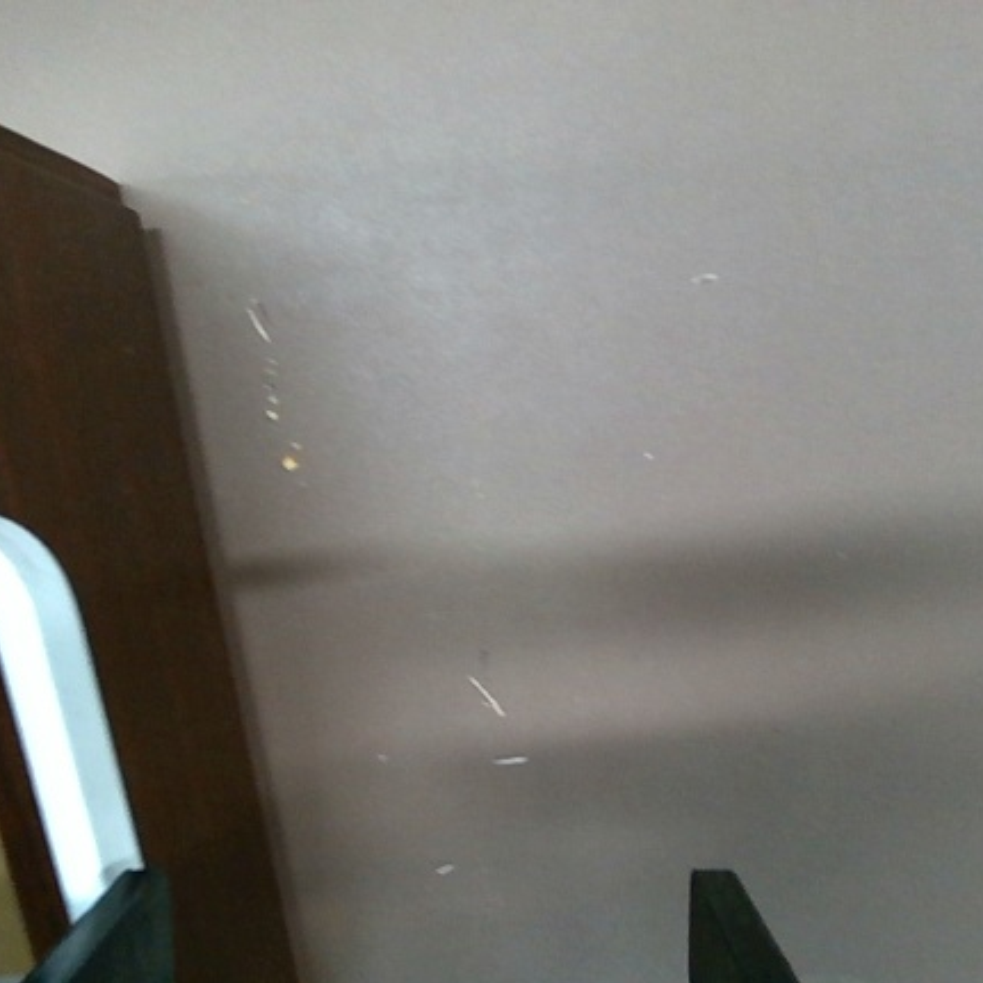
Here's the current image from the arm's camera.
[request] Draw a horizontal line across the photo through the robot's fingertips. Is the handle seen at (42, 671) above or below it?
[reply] above
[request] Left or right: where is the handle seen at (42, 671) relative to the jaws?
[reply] left
